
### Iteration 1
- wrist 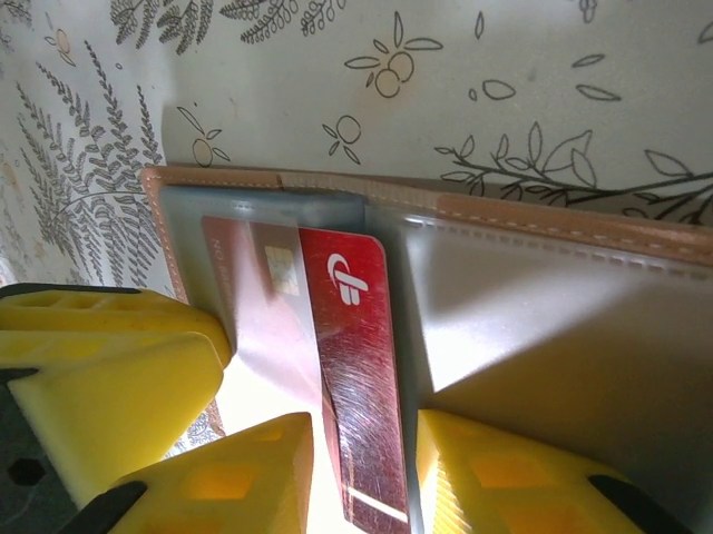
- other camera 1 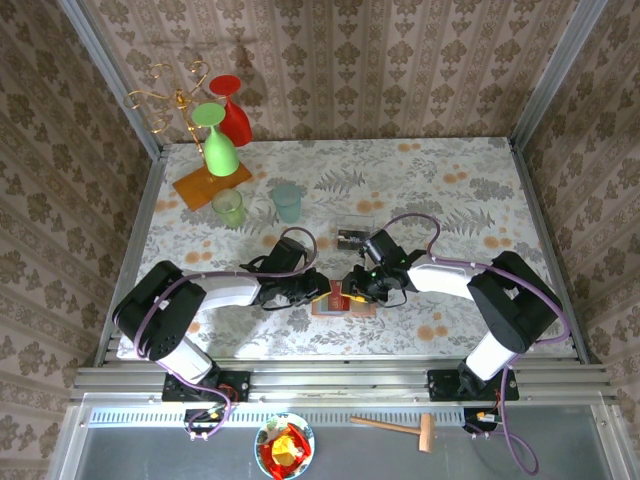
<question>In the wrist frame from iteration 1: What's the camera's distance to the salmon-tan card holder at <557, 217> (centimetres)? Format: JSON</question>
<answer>{"result_cm": 6.6}</answer>
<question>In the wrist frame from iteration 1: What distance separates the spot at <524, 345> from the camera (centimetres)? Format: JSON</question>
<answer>{"result_cm": 7.6}</answer>

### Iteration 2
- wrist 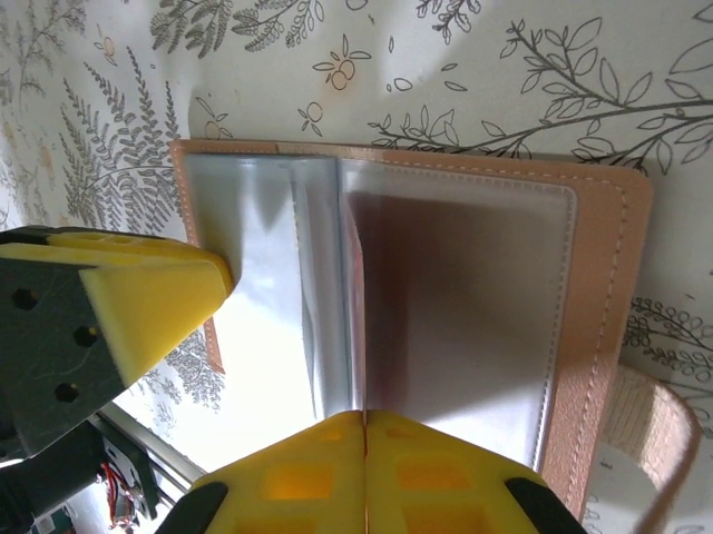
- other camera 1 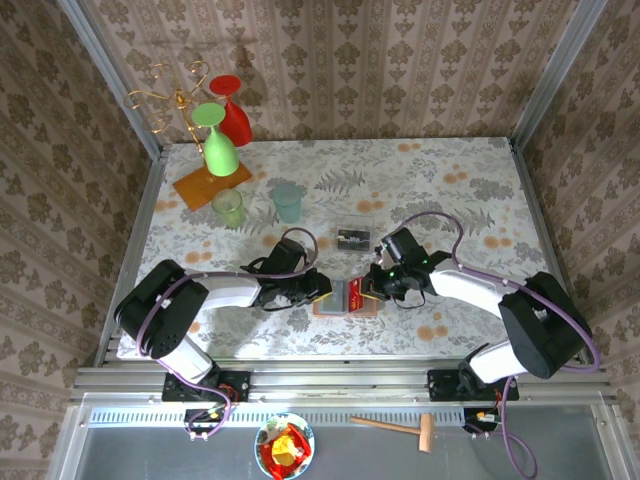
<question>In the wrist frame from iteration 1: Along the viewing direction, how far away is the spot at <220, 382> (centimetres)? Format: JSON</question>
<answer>{"result_cm": 11.0}</answer>
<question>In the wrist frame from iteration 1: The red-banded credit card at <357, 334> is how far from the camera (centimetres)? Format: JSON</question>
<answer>{"result_cm": 9.1}</answer>
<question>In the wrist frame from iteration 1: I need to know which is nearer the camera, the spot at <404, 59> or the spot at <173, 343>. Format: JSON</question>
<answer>{"result": "spot at <404, 59>"}</answer>
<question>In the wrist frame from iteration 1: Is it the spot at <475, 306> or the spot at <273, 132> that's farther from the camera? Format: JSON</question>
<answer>{"result": "spot at <273, 132>"}</answer>
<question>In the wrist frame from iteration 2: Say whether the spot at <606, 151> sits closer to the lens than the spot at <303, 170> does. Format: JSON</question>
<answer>{"result": true}</answer>
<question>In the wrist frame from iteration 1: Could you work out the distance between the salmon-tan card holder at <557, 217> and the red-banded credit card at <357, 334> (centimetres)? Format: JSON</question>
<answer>{"result_cm": 4.5}</answer>
